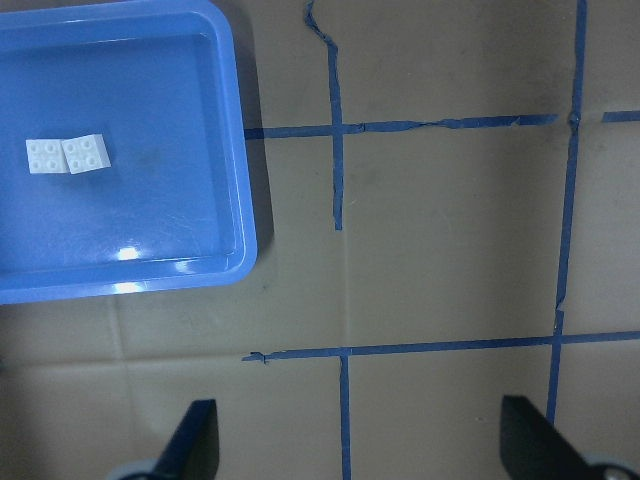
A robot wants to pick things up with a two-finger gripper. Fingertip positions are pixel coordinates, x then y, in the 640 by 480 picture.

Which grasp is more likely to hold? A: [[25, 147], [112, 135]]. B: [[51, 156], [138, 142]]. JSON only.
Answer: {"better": "A", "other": "finger_hits_object"}

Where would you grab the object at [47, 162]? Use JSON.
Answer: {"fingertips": [[65, 127], [77, 183]]}

